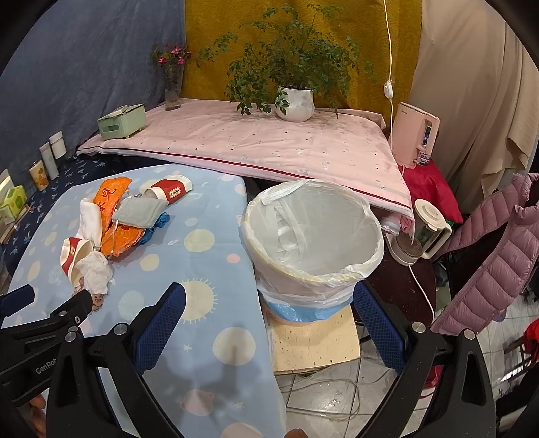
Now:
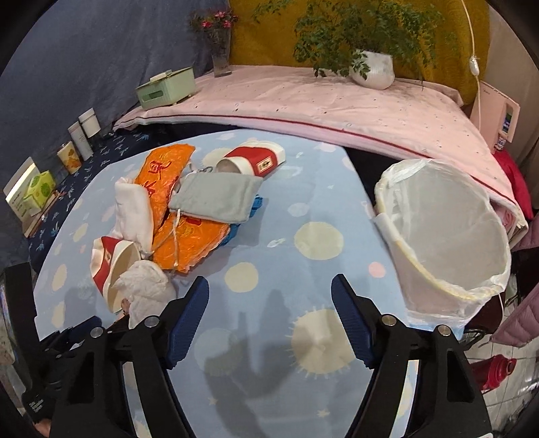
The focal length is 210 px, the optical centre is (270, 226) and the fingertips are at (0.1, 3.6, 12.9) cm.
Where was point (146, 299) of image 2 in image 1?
[94, 273]
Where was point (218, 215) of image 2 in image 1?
[137, 223]
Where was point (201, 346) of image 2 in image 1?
[122, 301]
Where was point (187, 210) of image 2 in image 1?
[121, 220]
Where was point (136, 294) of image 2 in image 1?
[88, 268]
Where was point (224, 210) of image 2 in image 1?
[141, 220]
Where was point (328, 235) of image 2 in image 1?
[206, 237]
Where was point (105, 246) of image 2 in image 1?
[71, 244]
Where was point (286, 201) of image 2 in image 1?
[185, 217]
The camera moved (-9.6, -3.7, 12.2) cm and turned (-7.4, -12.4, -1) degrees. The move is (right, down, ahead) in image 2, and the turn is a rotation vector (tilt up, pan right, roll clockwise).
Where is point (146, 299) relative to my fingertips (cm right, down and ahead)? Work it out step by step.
Match in image 1: (94, 273)
Lens distortion: too large to triangulate
Estimated depth ≈ 16.4 cm
Right of the camera ≈ -11.8 cm
Down from the camera ≈ 6.9 cm
Offset = (right, down, depth) - fingertips = (-11.8, 6.9, 16.4) - (0.1, 3.6, 12.9) = (-11.9, 3.3, 3.5) cm
Would the fingertips close on that exact spot? no
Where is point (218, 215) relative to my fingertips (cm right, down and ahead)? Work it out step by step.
Match in image 1: (137, 223)
Lens distortion: too large to triangulate
Estimated depth ≈ 20.2 cm
Right of the camera ≈ -5.2 cm
Down from the camera ≈ -1.1 cm
Offset = (right, down, depth) - fingertips = (-5.2, -1.1, 20.2) - (0.1, 3.6, 12.9) = (-5.3, -4.7, 7.3) cm
Would the fingertips close on that exact spot? no
